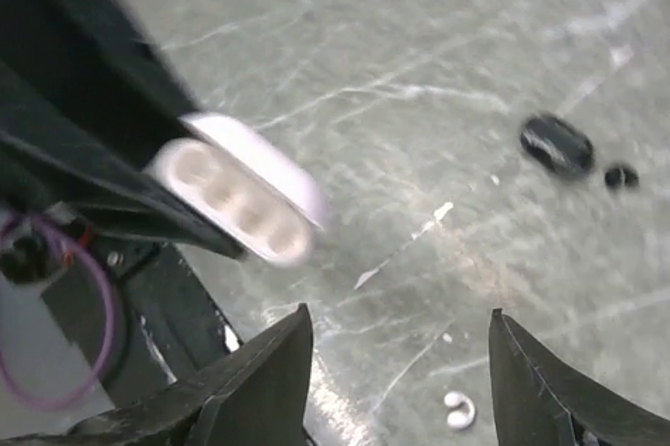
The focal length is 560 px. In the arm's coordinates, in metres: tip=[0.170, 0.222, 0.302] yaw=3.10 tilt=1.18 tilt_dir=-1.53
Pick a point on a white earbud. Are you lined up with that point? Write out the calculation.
White earbud: pixel (462, 415)
Where the gripper would land if lowered straight down: (487, 393)
Gap right in the picture ~ -0.019 m
Gap up in the picture ~ -0.016 m
Picture right, in the arm's axes = (cos(yaw), sin(yaw)) = (cos(3.10), sin(3.10)) = (-0.999, 0.042)
Picture up, in the arm's axes = (-sin(yaw), cos(yaw)) = (-0.042, -0.999)
Move = gap right * picture right + gap up * picture up = -0.019 * (-0.999, 0.042) + (-0.016) * (-0.042, -0.999) = (0.020, 0.015) m
Target = tip + move = (0.170, 0.222) + (0.020, 0.015) = (0.190, 0.237) m
Distance to move = sqrt(0.020**2 + 0.015**2) = 0.025 m
Lined up (within 0.02 m)? 0.025 >= 0.02, so no
